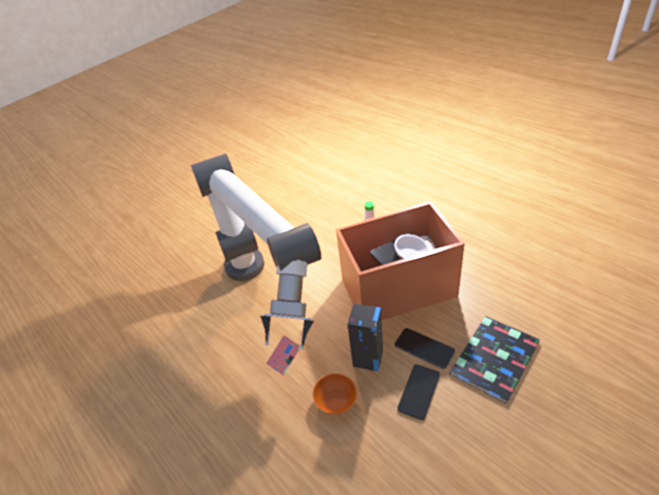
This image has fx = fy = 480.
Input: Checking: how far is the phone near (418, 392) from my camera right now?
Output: 4.1 ft
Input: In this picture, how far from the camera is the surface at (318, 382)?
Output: 4.2 ft
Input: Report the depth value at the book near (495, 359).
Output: 4.3 ft
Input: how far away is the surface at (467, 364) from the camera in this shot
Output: 4.3 ft
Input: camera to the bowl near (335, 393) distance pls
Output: 4.2 ft
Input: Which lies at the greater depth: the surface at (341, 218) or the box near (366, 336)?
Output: The surface at (341, 218)
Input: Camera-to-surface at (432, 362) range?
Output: 4.3 ft
